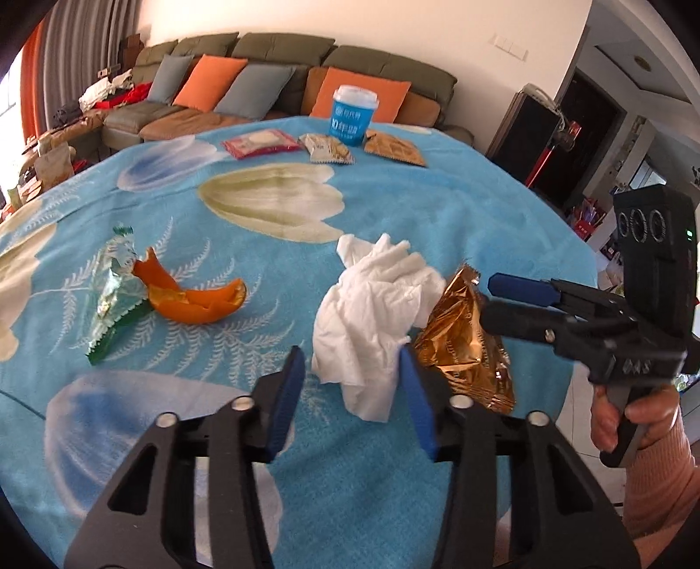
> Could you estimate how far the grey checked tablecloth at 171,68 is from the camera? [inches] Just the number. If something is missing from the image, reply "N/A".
N/A
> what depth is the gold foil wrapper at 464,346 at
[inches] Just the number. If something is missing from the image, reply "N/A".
5.2
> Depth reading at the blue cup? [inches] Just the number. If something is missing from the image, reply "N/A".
11.2
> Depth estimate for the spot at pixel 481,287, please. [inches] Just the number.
7.6
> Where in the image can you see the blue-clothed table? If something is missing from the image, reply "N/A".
438,210
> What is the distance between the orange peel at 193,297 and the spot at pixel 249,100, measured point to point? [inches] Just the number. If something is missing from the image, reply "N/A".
55.1
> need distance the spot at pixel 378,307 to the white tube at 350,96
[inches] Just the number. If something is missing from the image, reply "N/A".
N/A
